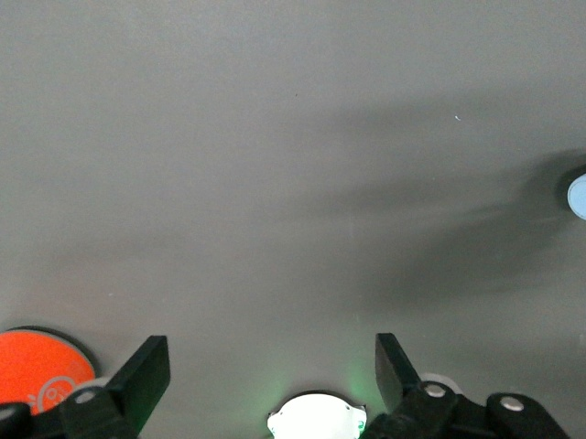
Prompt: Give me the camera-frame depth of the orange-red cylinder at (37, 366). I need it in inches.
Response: It's 20.9 in away.

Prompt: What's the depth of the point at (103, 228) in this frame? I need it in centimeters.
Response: It's about 49.6 cm away.

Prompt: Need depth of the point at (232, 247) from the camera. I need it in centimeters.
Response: 50.6 cm or so.

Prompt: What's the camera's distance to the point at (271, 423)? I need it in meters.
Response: I'd say 0.656 m.

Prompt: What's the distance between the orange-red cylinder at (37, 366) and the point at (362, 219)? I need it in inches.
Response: Close to 20.9 in.

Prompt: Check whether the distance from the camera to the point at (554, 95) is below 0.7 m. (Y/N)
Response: Y

